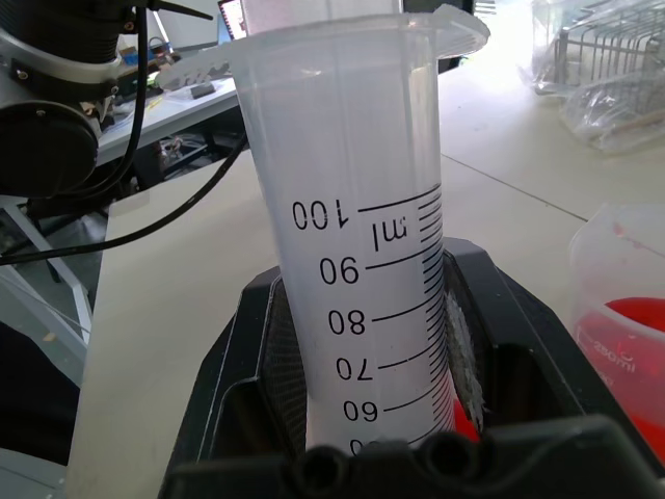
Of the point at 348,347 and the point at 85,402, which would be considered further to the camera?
the point at 85,402

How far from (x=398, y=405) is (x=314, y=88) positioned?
5.9cm

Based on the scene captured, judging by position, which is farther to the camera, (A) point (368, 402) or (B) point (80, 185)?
(B) point (80, 185)

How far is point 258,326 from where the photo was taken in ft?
0.224

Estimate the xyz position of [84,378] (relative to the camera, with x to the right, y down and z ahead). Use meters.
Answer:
(-0.172, 0.093, 0.293)

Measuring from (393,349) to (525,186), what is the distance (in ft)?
1.150

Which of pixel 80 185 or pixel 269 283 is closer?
pixel 269 283

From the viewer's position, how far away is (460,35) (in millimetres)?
70

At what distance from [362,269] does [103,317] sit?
344 millimetres

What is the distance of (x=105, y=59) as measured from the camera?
0.703ft

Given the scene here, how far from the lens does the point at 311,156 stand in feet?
0.214

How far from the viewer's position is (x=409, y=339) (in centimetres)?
7.5

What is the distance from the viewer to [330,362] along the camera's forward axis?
0.252 ft

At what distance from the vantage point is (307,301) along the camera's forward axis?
7.4cm

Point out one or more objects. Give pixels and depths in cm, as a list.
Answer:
- barrel [353,229]: 6.7 cm

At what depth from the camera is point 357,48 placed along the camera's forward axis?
61mm

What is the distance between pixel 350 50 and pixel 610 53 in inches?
18.38

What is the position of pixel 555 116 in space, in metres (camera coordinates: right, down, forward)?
(0.274, -0.158, 0.487)
